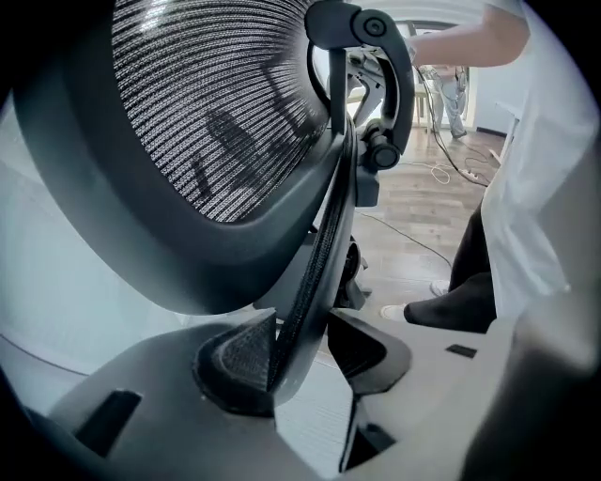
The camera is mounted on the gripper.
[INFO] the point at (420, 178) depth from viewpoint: 122.3 centimetres.
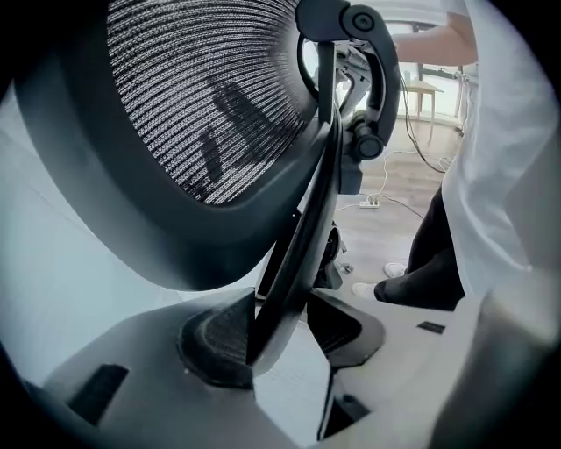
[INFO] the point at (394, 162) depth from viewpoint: 124.4 centimetres.
